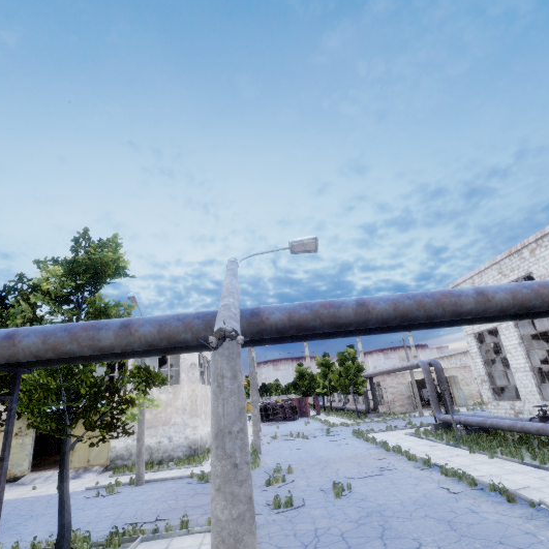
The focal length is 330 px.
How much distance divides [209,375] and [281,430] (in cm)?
1128

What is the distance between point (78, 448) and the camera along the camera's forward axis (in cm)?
2387

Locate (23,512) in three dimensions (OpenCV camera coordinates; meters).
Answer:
(-11.59, 10.99, 14.99)

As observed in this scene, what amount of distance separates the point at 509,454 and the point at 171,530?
49.5ft

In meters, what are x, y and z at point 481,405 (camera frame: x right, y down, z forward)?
(25.35, 16.23, 40.76)

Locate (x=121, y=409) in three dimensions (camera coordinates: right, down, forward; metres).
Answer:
(-4.69, 4.17, 10.01)

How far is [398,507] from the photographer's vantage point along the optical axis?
1084 centimetres

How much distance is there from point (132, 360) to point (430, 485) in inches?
867

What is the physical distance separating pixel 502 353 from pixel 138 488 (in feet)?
92.4

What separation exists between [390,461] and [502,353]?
1642 cm

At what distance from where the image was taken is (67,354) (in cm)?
549

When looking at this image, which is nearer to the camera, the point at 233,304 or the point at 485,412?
the point at 233,304

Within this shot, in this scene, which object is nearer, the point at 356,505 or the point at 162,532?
the point at 162,532

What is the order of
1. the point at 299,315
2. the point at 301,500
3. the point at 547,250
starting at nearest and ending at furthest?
the point at 299,315
the point at 301,500
the point at 547,250

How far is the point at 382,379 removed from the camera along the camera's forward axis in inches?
1741

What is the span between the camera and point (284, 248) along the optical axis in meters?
9.32

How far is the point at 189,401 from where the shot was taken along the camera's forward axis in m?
25.3

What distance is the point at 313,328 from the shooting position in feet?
19.0

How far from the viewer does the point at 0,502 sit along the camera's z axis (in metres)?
5.66

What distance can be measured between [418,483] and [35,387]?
13814 millimetres

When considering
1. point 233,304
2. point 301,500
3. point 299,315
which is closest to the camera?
point 233,304

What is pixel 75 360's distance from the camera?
20.8ft

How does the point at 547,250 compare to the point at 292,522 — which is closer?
the point at 292,522
